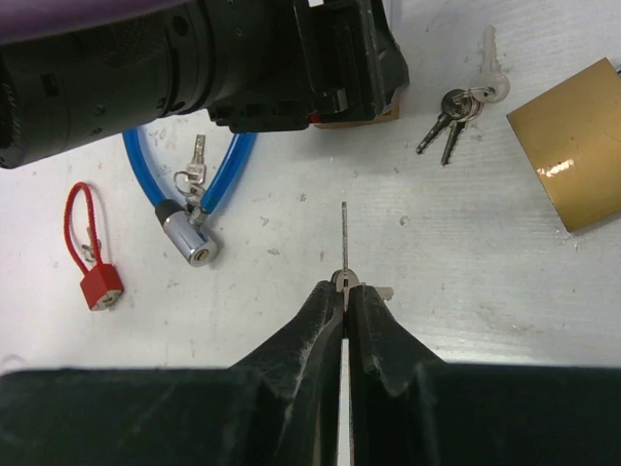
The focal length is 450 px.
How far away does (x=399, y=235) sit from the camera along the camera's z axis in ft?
0.867

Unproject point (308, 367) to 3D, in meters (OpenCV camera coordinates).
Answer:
(0.000, 0.023, 0.077)

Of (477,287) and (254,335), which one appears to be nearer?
(477,287)

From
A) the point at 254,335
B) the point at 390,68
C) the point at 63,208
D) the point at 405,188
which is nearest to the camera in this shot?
the point at 390,68

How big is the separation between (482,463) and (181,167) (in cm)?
38.6

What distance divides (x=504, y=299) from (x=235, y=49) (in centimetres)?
17.5

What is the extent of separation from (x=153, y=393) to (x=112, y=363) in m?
0.451

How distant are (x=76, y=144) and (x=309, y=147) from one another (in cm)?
18.2

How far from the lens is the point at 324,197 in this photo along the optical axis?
0.298 metres

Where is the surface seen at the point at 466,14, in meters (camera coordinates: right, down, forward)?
(0.089, -0.124, 0.246)

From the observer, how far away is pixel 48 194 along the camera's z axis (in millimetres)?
523

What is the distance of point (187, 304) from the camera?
1.233 feet

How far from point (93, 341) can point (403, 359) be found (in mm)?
447

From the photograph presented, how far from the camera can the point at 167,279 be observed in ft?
1.285

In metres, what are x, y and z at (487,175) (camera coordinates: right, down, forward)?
(0.096, -0.032, 0.234)

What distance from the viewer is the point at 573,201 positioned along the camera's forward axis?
0.635ft

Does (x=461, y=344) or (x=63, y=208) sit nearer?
(x=461, y=344)

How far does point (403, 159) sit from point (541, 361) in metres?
0.135

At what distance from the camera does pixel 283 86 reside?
0.197m

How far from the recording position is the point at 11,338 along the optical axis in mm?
562

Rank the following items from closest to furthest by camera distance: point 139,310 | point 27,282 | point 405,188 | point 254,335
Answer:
point 405,188
point 254,335
point 139,310
point 27,282

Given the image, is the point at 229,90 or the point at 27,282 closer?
the point at 229,90

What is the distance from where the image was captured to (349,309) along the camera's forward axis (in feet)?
0.417
